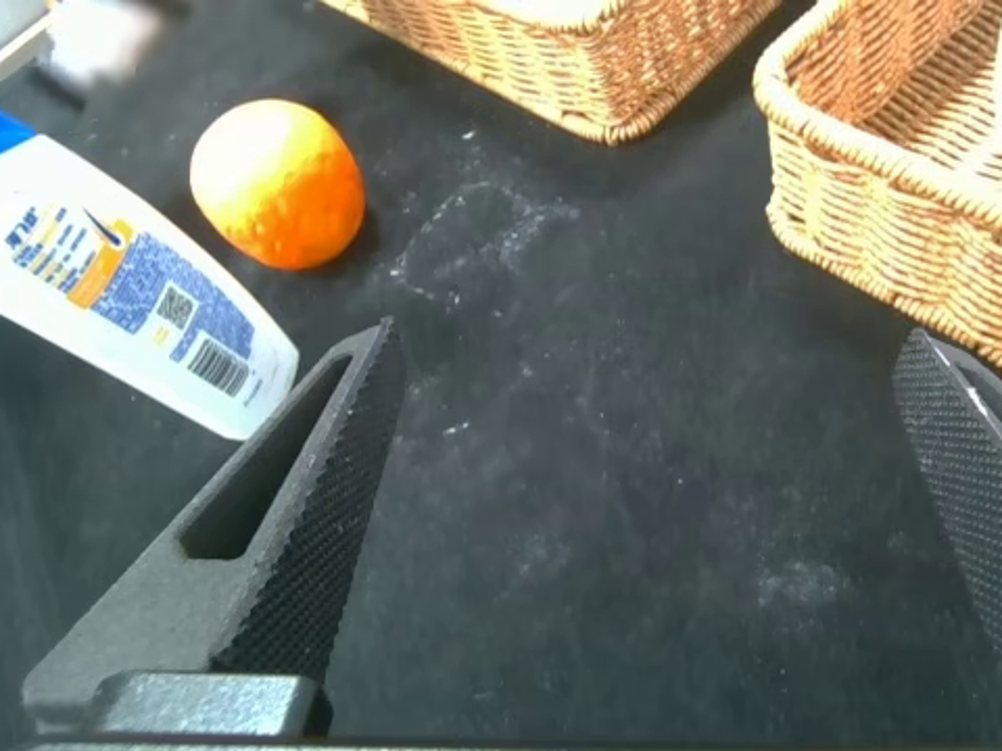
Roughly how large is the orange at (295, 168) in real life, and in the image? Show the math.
True size ≈ 7.1 cm
Opposite edges: (225, 239), (334, 130)
Size in pixels = √((334 - 225)² + (239 - 130)²) = 154 px
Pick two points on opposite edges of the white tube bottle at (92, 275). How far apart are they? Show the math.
True size ≈ 5.9 cm
Opposite edges: (56, 343), (136, 196)
Size in pixels = √((136 - 56)² + (343 - 196)²) = 167 px
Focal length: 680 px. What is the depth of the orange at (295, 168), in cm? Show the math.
Distance = focal length × true size / size in pixels = 680 × 7.1 / 154 = 31.4 cm
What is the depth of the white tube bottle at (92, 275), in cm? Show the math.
Distance = focal length × true size / size in pixels = 680 × 5.9 / 167 = 24.0 cm
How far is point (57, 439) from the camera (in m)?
0.34
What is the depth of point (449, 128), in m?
0.37
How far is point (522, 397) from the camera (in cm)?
27.1
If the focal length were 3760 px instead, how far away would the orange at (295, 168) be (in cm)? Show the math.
Distance = focal length × true size / size in pixels = 3760 × 7.1 / 154 = 173.4 cm
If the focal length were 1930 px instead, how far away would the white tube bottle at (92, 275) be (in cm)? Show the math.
Distance = focal length × true size / size in pixels = 1930 × 5.9 / 167 = 68.2 cm
